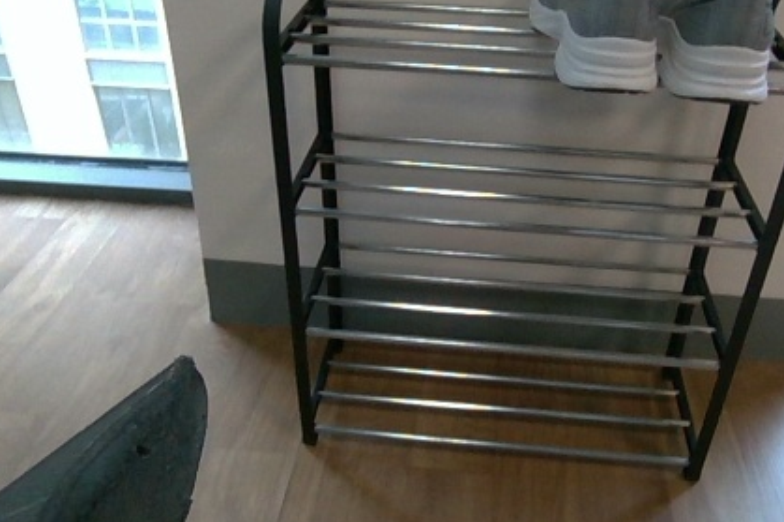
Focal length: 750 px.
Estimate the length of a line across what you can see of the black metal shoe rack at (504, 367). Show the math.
Physical size ≈ 45.6 cm
Edges: (279, 203), (780, 230)
Size in the image = √((780 - 279)² + (230 - 203)²) = 502 px
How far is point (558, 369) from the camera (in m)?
1.00
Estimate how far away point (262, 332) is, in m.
1.06
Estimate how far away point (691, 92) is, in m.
0.57
